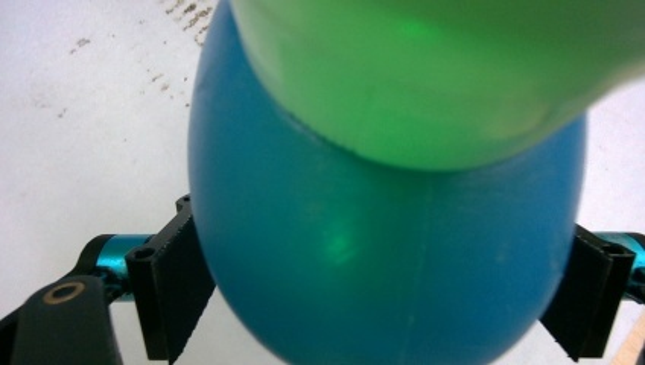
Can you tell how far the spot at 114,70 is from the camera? 232 millimeters
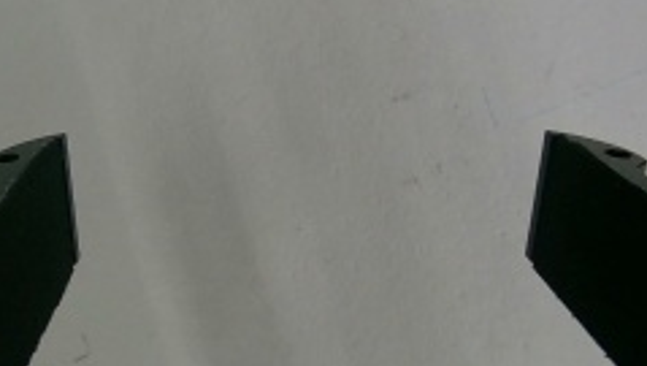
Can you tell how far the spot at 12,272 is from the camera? 74 millimeters
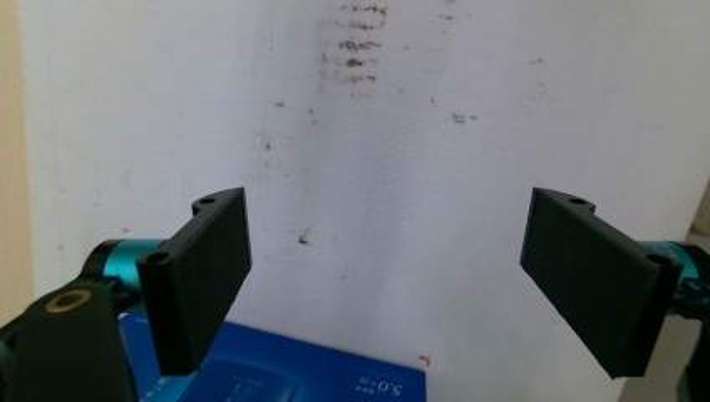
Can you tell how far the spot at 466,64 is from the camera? 238 millimeters
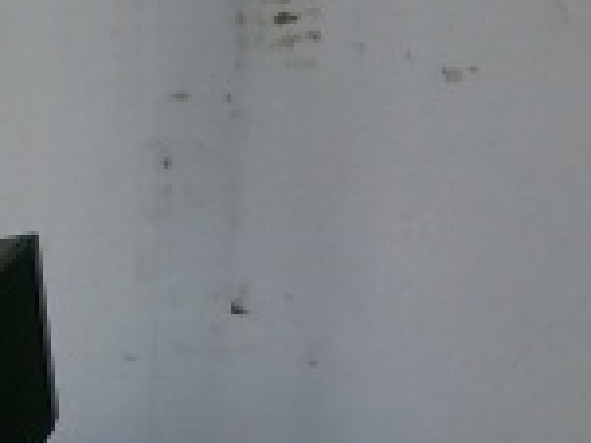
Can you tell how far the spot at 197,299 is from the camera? 401 millimeters
